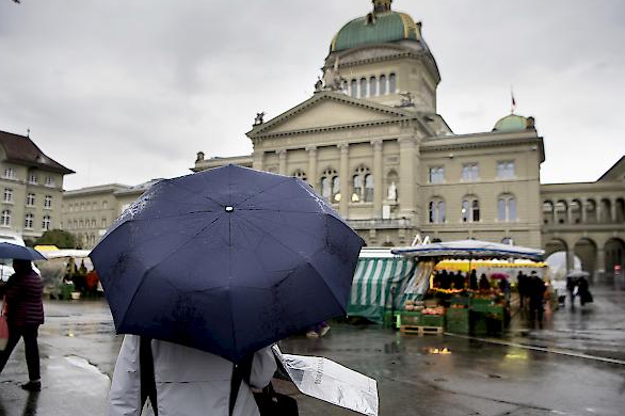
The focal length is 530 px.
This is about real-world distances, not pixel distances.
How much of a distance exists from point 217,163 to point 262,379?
57.8 m

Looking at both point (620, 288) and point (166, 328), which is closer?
point (166, 328)

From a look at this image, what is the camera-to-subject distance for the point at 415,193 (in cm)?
4935

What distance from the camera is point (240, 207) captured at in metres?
2.98

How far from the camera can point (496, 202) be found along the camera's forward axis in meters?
49.2

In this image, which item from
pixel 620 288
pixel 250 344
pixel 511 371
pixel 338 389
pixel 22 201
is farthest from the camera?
pixel 22 201

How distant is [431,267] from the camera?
18.9m

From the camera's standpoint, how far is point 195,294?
2.63m

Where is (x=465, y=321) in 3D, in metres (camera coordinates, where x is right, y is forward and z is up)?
(4.48, 15.49, -3.33)

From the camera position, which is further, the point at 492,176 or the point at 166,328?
the point at 492,176

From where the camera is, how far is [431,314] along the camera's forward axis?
15.1m

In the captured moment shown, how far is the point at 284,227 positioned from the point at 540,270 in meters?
33.0

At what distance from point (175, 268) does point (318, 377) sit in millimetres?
1270

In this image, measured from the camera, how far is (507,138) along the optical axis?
48619 mm

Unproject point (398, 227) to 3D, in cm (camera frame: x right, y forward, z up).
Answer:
(760, 4676, -175)

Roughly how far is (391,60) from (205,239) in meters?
58.2

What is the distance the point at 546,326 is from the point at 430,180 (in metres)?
35.2

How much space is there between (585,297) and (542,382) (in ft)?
74.7

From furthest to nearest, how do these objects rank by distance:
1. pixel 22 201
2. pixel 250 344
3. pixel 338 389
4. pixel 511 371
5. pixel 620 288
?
pixel 22 201, pixel 620 288, pixel 511 371, pixel 338 389, pixel 250 344

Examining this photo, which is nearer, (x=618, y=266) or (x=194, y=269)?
(x=194, y=269)

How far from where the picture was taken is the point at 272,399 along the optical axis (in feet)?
10.2

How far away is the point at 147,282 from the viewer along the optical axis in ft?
8.77

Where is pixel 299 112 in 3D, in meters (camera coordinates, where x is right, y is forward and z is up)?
(-1.36, 53.47, 9.70)
